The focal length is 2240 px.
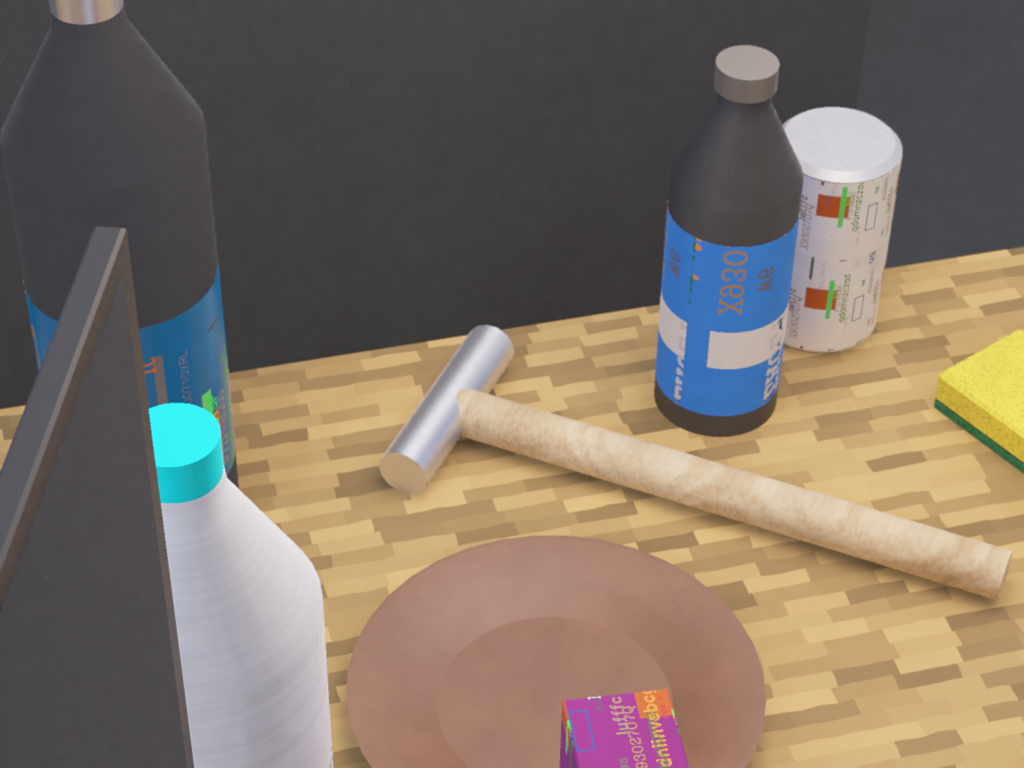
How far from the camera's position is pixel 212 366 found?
40.83 inches

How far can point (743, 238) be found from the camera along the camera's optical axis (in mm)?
1086

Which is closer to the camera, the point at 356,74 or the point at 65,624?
the point at 65,624

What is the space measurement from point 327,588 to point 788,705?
0.751ft

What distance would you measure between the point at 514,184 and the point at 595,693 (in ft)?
1.972

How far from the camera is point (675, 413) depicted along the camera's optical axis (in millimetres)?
1173

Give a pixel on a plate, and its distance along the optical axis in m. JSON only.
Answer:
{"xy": [542, 644], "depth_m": 1.055}

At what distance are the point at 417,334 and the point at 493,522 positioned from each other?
521 millimetres

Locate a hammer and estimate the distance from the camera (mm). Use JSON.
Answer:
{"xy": [667, 474], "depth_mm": 1119}

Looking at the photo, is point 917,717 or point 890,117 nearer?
point 917,717

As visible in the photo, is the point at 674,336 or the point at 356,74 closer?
the point at 674,336

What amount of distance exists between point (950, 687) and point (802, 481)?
149mm

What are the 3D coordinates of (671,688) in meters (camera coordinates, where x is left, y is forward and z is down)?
(-0.074, 1.036, 0.141)

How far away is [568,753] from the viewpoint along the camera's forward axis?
2.621 ft

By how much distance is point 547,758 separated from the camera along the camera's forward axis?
1004 millimetres

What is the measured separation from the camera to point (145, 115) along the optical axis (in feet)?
3.083

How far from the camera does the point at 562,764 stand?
81.8 centimetres

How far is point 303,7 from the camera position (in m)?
1.426

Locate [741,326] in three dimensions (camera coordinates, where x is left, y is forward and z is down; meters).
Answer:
(-0.115, 1.122, -0.029)
